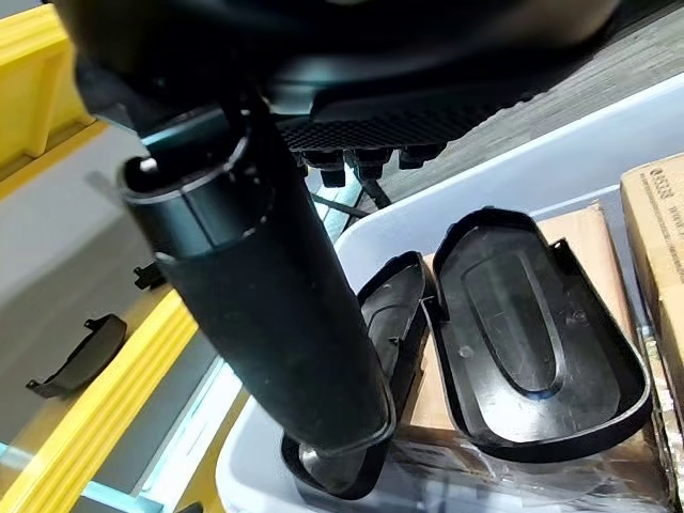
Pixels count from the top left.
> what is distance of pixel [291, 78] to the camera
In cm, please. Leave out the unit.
5.5
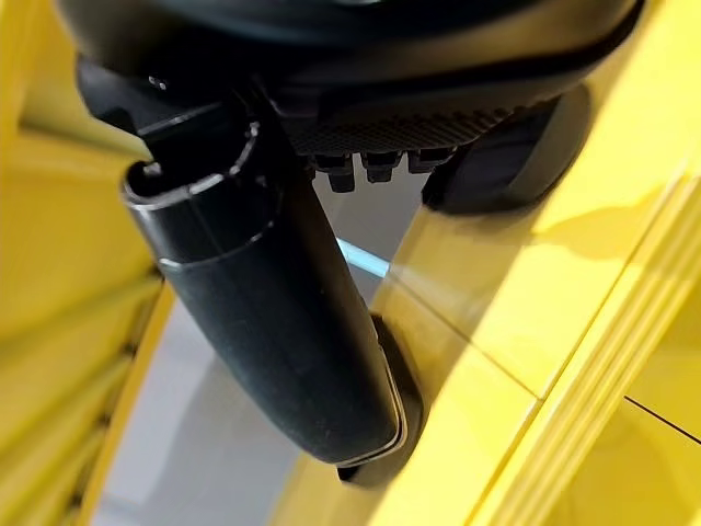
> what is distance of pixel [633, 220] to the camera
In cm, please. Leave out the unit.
23.2
